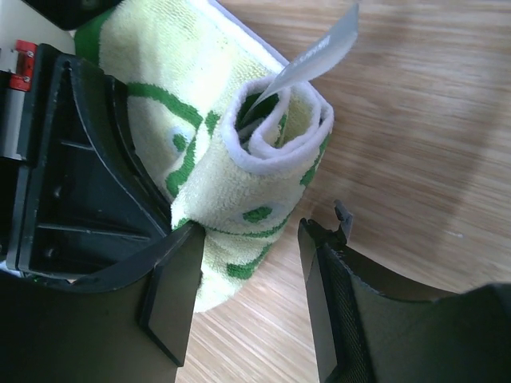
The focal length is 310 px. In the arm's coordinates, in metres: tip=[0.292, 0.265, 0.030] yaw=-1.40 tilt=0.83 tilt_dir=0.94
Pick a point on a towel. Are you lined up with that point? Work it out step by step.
Towel: pixel (194, 68)
Going straight down, the gripper lands at: (250, 228)
Offset right in the picture ≈ -0.037 m
Offset up in the picture ≈ 0.073 m
Picture right, in the arm's axes = (cos(yaw), sin(yaw)) = (cos(-1.40), sin(-1.40)) = (0.170, -0.985)
Picture up, in the arm's axes = (-sin(yaw), cos(yaw)) = (0.985, 0.170)
Move = offset right × picture right + offset up × picture up = -0.037 × (0.170, -0.985) + 0.073 × (0.985, 0.170) = (0.066, 0.049) m
Goal = tip + move = (0.292, 0.265) + (0.066, 0.049) = (0.358, 0.314) m
Distance to move = √(0.066² + 0.049²) = 0.082 m
Lined up (within 0.02 m)? 0.082 ≥ 0.02, so no
